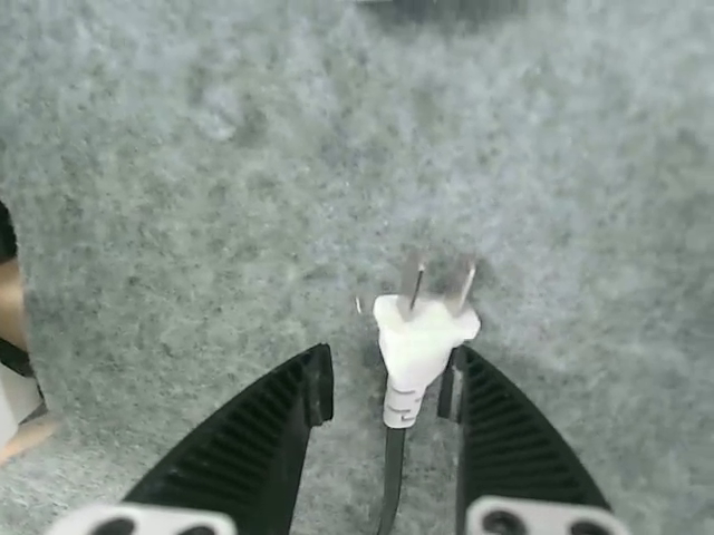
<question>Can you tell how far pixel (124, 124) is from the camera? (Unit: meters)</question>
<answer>About 0.13 meters</answer>
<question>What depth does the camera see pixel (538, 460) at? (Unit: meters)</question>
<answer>About 0.09 meters</answer>
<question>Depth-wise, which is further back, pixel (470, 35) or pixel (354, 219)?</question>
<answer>Pixel (354, 219)</answer>
